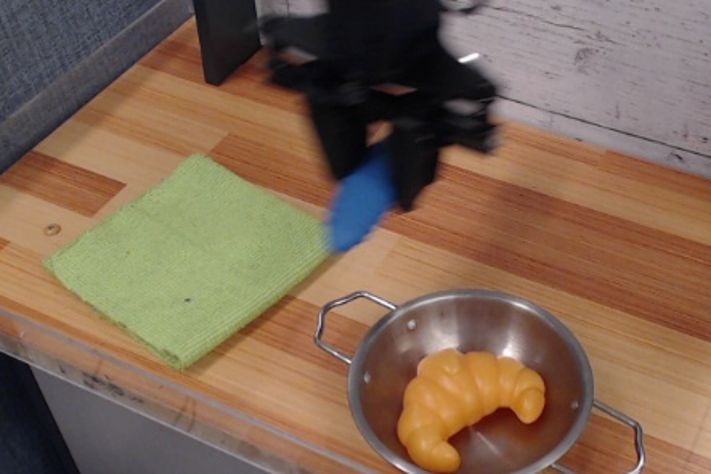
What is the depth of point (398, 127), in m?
0.369
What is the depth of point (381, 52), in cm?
35.2
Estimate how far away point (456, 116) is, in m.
0.368
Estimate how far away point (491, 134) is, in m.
0.367
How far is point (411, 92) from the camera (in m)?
0.367
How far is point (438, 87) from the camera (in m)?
0.354
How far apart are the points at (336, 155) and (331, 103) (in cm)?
2.6
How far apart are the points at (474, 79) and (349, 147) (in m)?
0.073
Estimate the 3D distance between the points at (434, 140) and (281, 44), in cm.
7.3
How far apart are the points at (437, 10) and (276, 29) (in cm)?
6.3
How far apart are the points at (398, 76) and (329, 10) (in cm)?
3.4
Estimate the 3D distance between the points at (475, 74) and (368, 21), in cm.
4.3
